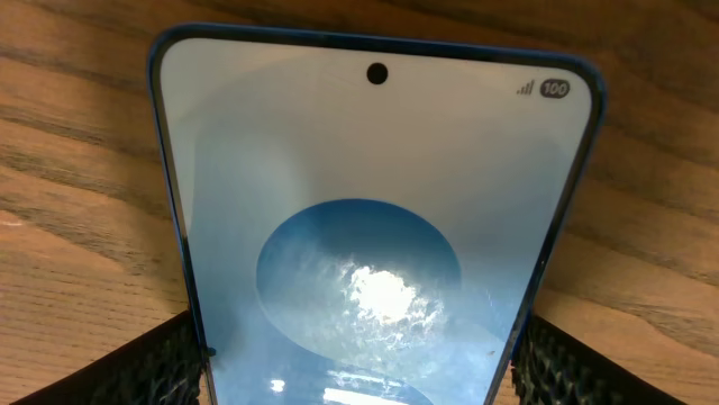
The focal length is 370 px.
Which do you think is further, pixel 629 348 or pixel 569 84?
pixel 629 348

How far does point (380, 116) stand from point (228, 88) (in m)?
0.027

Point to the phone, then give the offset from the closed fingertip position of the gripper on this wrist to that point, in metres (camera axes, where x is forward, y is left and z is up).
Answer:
[371,190], offset (-0.026, -0.003, 0.036)

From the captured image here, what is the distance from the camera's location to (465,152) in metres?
0.065

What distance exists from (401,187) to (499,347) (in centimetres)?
4.8

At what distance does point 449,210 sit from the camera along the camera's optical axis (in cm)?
7.0

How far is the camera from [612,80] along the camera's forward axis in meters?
0.067

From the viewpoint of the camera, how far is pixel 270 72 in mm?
61

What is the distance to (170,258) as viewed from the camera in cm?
8.7

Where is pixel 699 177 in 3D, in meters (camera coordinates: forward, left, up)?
(0.075, -0.070, 0.005)

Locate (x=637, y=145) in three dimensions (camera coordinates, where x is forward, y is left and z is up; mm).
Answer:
(73, -55, 12)

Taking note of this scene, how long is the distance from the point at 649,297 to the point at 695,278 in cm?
1.1

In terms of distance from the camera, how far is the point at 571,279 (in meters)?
0.088

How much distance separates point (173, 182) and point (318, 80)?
3.6 cm

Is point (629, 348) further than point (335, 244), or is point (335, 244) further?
point (629, 348)

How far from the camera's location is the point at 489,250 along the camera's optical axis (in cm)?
7.4

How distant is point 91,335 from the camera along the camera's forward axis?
0.326ft

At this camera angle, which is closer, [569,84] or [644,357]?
[569,84]
